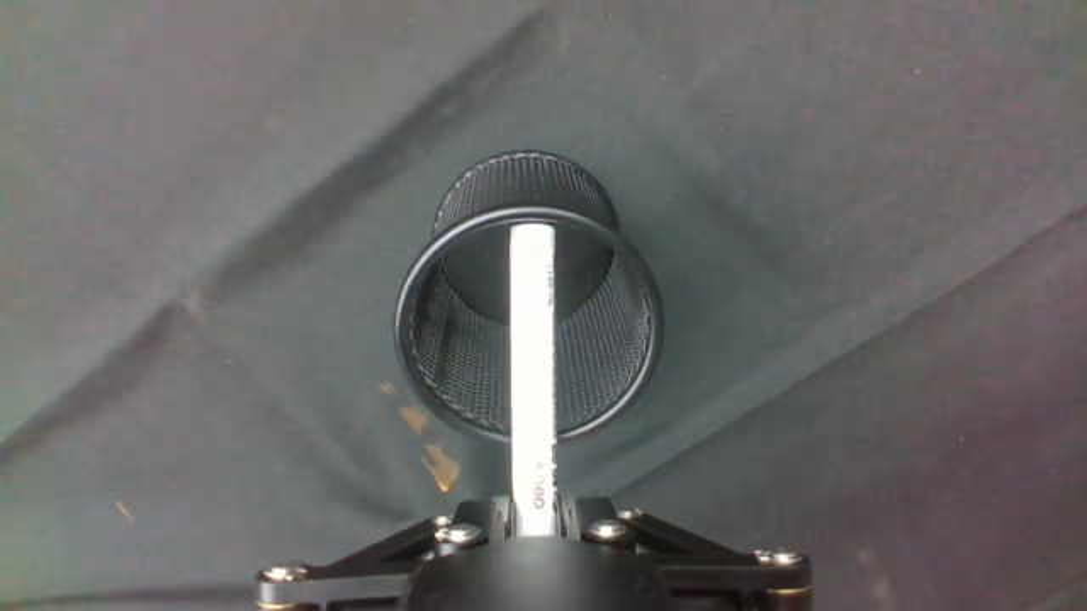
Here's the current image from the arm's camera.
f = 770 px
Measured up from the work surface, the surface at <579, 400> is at 0.08 m.
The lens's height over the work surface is 0.32 m.
